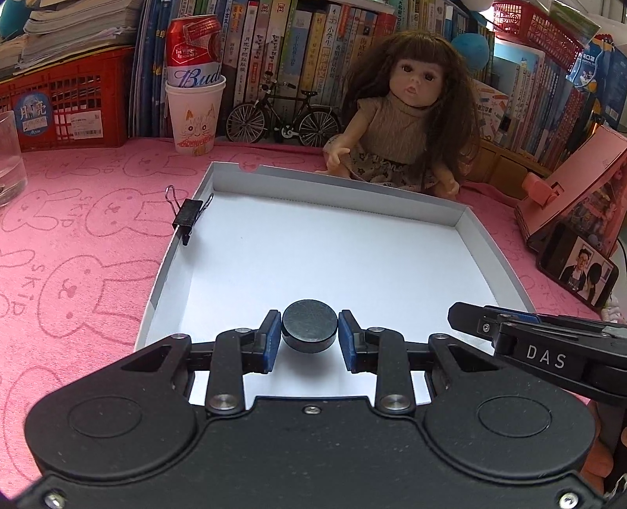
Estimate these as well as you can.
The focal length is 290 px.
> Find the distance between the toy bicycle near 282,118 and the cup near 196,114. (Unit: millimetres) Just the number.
137
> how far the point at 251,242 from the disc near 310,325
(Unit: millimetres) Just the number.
111
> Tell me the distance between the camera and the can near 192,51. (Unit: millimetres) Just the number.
248
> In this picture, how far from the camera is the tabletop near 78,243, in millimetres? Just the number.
197
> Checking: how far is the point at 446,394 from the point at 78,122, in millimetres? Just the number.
498
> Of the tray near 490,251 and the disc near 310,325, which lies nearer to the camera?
disc
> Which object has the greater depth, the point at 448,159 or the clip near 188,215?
point at 448,159
